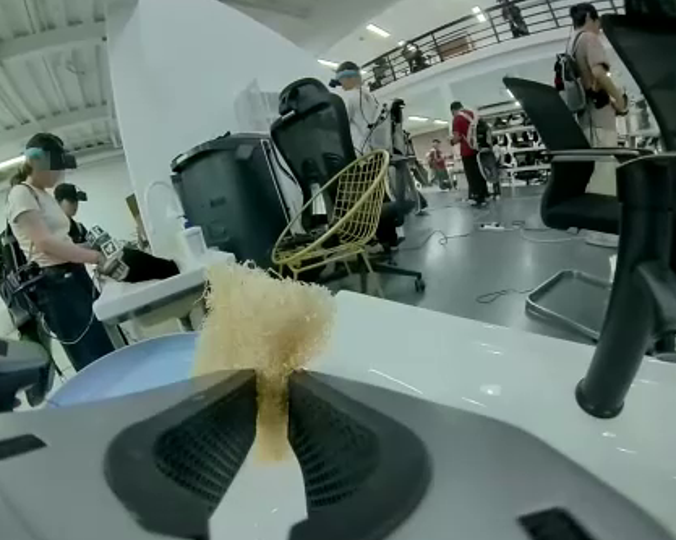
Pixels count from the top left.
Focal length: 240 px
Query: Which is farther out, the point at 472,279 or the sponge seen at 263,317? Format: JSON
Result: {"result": "point at 472,279"}
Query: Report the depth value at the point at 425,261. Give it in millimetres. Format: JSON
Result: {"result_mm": 1717}
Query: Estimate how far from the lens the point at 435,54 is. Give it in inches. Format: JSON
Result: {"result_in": 151.7}
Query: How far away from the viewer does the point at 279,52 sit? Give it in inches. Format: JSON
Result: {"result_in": 91.2}
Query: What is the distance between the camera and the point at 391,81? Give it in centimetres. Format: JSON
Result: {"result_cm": 447.7}
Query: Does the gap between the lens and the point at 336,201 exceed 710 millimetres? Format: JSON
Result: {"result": true}
